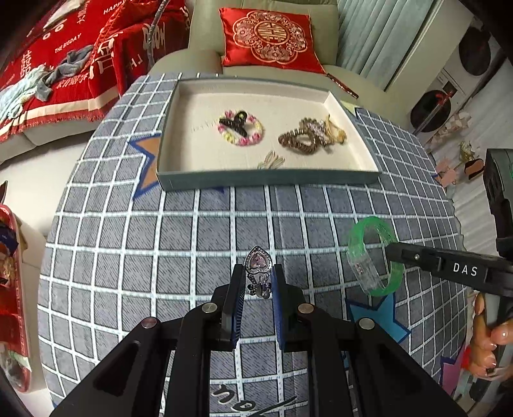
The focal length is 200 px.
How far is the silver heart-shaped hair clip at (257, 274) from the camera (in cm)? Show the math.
Actual size ~ 3.4 cm
Edges: (257, 296), (258, 246)
Size in pixels = sqrt((258 - 257)**2 + (296 - 246)**2) = 50 px
Depth = focal length * actual size / size in pixels = 200 * 3.4 / 50 = 13.6 cm
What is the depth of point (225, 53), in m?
0.560
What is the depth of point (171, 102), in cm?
22.7
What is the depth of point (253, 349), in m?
0.157
